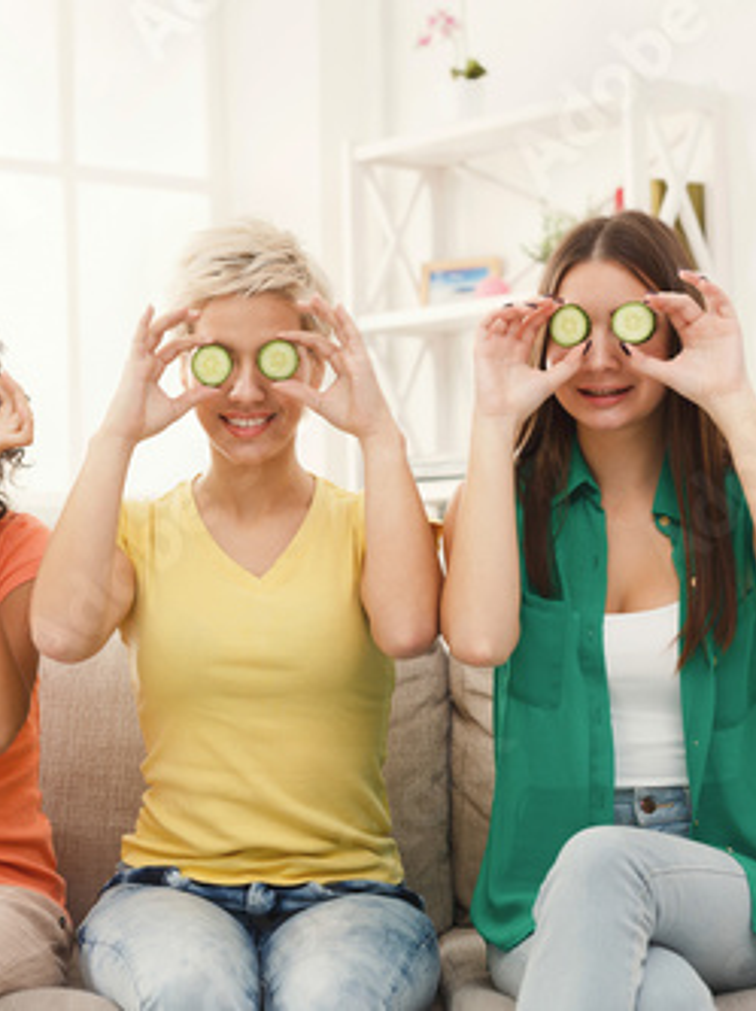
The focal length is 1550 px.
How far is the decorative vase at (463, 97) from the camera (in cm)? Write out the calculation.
Endpoints: (459, 77), (459, 122)
True size ~ 12.8 cm
Size in the image = 122 - 77 = 45 px
Depth = focal length * true size / size in the image = 1550 * 12.8 / 45 = 440.9 cm
